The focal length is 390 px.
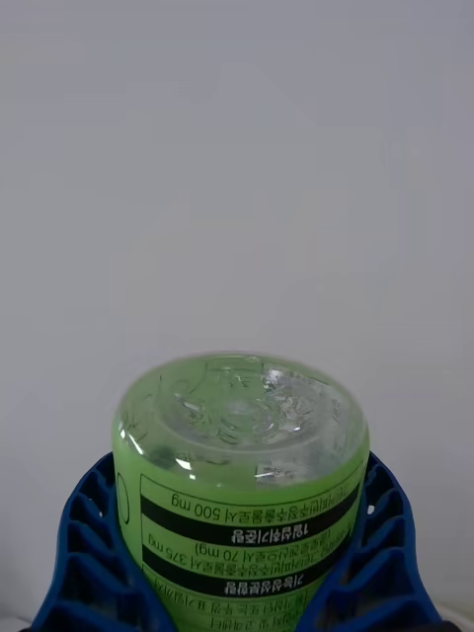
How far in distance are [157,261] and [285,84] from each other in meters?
0.175

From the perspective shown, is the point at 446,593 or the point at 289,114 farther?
the point at 446,593

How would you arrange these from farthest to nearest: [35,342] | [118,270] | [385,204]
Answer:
[35,342], [118,270], [385,204]

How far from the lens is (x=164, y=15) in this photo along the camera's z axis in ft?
0.959

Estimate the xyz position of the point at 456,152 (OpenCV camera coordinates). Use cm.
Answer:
(13.7, -10.2, 23.8)

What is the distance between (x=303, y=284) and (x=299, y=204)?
0.196ft

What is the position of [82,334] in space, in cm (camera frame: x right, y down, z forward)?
(-16.3, 1.9, 41.2)

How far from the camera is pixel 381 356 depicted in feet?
0.939

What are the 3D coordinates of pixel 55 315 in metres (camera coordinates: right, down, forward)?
(-0.196, -0.001, 0.420)

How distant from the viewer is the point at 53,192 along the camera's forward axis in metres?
0.379

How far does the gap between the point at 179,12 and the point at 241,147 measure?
11.1cm

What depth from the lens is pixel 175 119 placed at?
31.2cm

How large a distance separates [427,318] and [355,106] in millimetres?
151

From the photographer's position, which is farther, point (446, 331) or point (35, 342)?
point (35, 342)

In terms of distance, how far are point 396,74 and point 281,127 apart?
0.260ft

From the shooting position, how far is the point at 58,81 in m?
0.343

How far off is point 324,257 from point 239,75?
5.84 inches

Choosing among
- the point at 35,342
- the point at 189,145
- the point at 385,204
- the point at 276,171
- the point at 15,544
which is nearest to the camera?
the point at 385,204

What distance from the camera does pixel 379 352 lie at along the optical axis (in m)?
0.286

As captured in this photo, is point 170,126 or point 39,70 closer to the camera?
point 170,126

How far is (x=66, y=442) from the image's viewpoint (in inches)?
18.77

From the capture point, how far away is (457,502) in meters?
0.288

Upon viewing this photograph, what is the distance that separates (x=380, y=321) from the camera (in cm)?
28.0
